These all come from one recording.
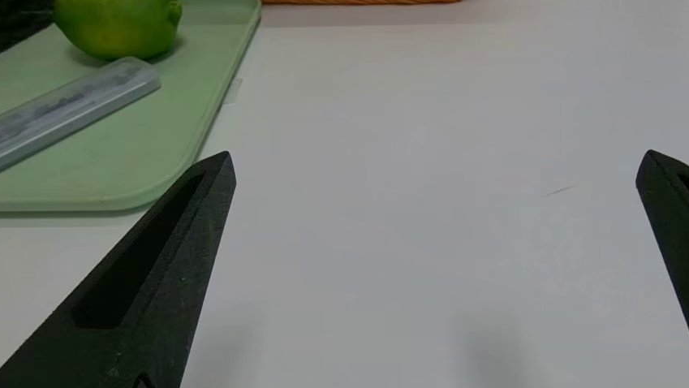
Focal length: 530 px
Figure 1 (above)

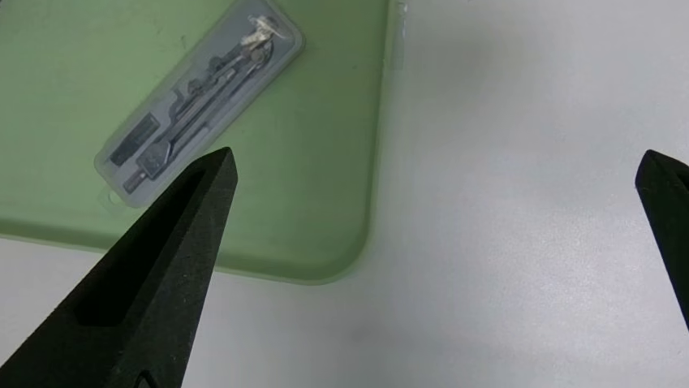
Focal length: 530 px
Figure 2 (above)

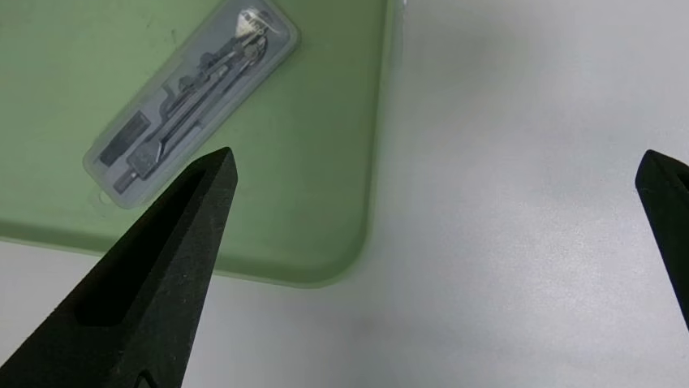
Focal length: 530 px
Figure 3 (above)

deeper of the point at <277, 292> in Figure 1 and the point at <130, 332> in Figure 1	the point at <277, 292> in Figure 1
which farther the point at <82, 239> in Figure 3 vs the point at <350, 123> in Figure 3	the point at <82, 239> in Figure 3
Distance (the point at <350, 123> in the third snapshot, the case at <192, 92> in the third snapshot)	7.5cm
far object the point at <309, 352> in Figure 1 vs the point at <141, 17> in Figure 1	the point at <141, 17> in Figure 1
